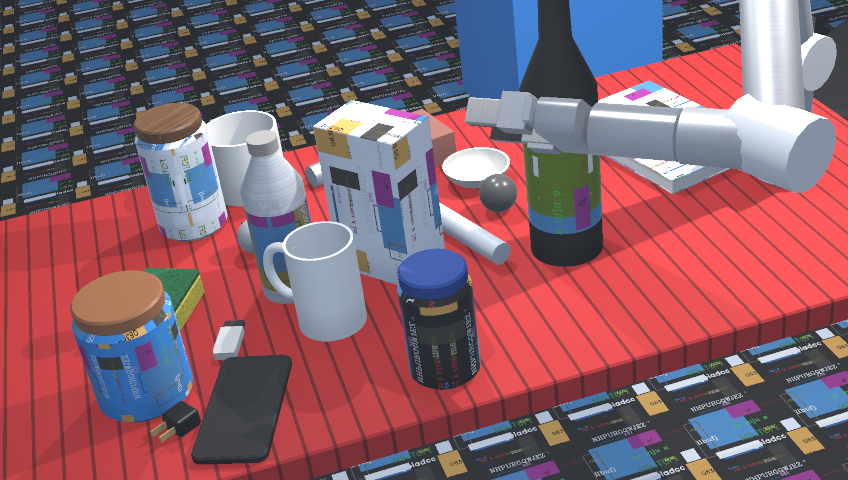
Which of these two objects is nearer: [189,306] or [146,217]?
[189,306]

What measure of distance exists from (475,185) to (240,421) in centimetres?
43.0

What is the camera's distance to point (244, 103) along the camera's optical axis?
130.67 inches

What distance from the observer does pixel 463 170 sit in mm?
1384

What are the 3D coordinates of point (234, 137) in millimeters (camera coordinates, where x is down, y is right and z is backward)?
(-125, -232, -1427)

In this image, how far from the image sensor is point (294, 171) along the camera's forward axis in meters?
1.157

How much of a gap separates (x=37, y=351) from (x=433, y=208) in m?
0.427

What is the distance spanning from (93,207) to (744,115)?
84.8 centimetres

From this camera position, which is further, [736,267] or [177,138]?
[177,138]

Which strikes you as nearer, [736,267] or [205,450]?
[205,450]

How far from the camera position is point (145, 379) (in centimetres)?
104.2

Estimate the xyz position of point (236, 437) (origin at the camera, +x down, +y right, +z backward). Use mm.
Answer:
(174, -165, -1026)

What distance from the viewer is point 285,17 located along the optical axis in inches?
151.14

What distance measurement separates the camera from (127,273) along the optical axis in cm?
107.0

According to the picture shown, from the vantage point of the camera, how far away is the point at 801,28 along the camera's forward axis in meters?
1.187

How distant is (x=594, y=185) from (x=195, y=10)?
306.6 cm

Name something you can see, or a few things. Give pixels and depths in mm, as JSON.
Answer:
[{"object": "bottle", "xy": [272, 205], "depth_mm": 1139}, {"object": "plug", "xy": [229, 340], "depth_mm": 1145}]

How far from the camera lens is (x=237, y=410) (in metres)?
1.057
